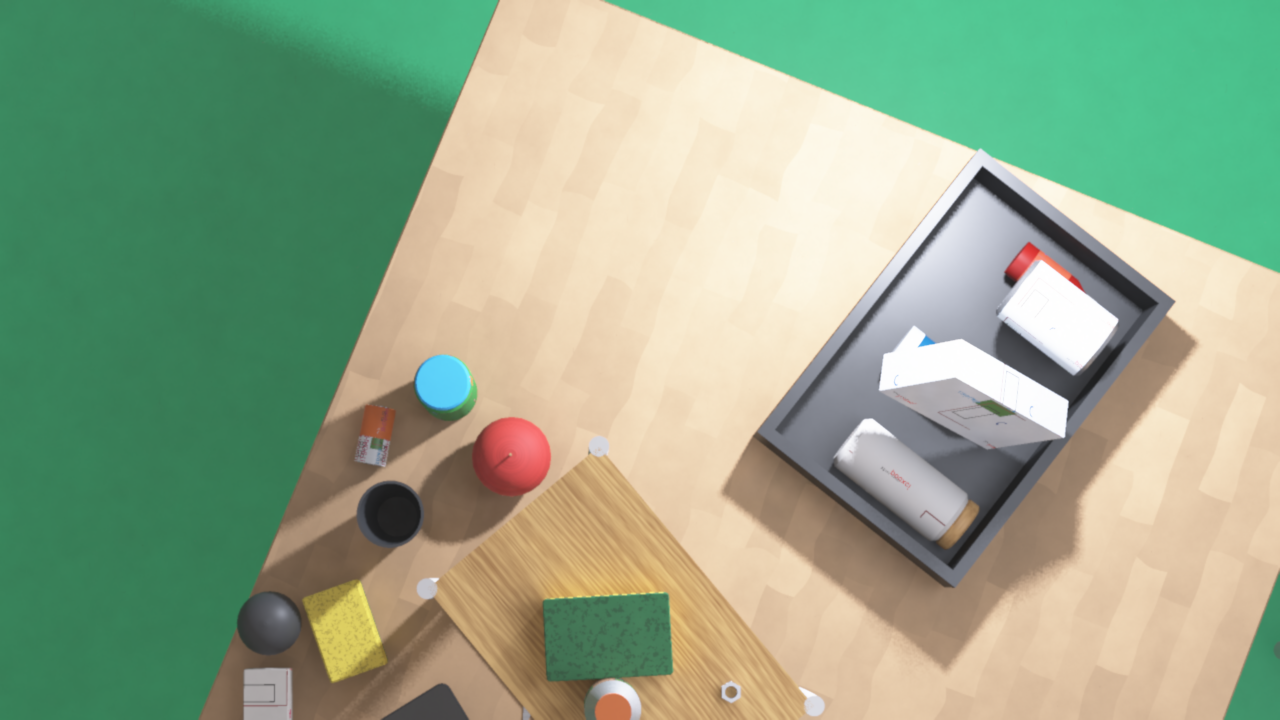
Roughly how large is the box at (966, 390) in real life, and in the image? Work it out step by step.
Actual size: about 19.5 cm
Opposite edges: (895, 352), (1056, 438)
Apparent size = sqrt((1056 - 895)^2 + (438 - 352)^2) = 183 px
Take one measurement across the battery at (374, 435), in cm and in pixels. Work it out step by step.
Actual size: about 6.2 cm
Opposite edges: (369, 464), (380, 406)
Apparent size = sqrt((380 - 369)^2 + (464 - 406)^2) = 59 px
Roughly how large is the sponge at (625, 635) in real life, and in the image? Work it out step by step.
Actual size: about 10.8 cm
Opposite edges: (544, 640), (670, 633)
Apparent size = sqrt((670 - 544)^2 + (640 - 633)^2) = 126 px
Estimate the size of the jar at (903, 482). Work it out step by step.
Actual size: about 15.4 cm
Opposite edges: (848, 438), (964, 530)
Apparent size = sqrt((964 - 848)^2 + (530 - 438)^2) = 148 px
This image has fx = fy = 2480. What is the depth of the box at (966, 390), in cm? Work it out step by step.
Distance = focal length * actual size / apparent size = 2480 * 19.5 / 183 = 264.3 cm
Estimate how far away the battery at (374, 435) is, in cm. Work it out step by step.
Distance = focal length * actual size / apparent size = 2480 * 6.2 / 59 = 260.6 cm
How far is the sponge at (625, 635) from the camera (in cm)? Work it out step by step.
Distance = focal length * actual size / apparent size = 2480 * 10.8 / 126 = 212.6 cm
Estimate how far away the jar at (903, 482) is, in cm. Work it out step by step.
Distance = focal length * actual size / apparent size = 2480 * 15.4 / 148 = 258.1 cm
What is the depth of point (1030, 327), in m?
2.563
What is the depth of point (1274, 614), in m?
3.514
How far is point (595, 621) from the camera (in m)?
2.117
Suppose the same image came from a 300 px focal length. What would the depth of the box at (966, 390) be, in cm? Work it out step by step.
Distance = focal length * actual size / apparent size = 300 * 19.5 / 183 = 32.0 cm
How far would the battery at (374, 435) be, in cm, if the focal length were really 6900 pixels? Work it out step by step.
Distance = focal length * actual size / apparent size = 6900 * 6.2 / 59 = 725.1 cm
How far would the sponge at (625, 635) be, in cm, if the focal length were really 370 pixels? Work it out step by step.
Distance = focal length * actual size / apparent size = 370 * 10.8 / 126 = 31.7 cm
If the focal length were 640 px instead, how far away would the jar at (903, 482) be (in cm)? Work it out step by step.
Distance = focal length * actual size / apparent size = 640 * 15.4 / 148 = 66.6 cm
